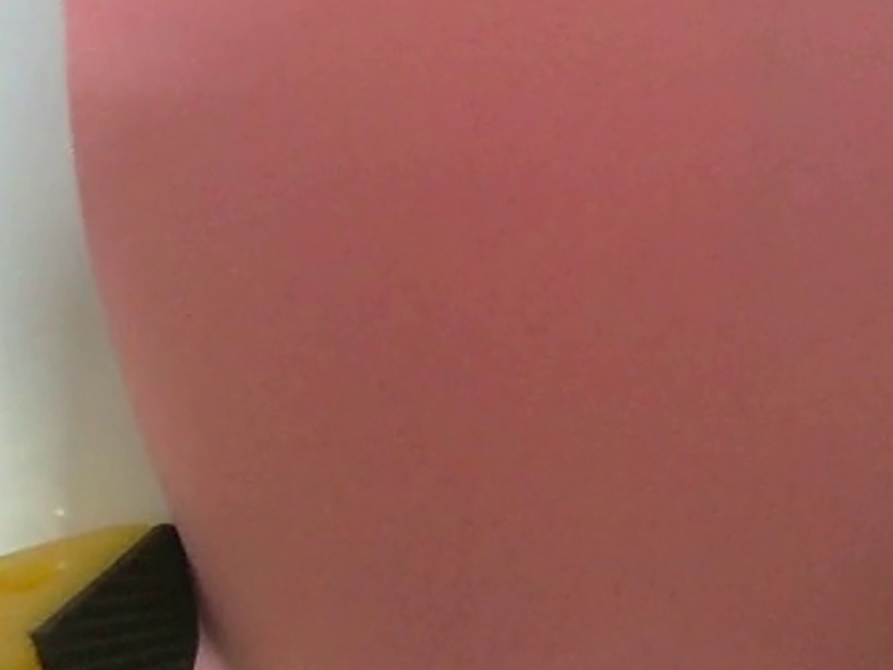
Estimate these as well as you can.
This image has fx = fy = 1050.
* **in-hand camera vertical offset from the gripper axis to the pink sheet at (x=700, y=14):** 47 millimeters up
* **remaining TCP advance to the pink sheet:** 13 millimeters
* **lateral correction for the pink sheet:** 7 millimeters to the right
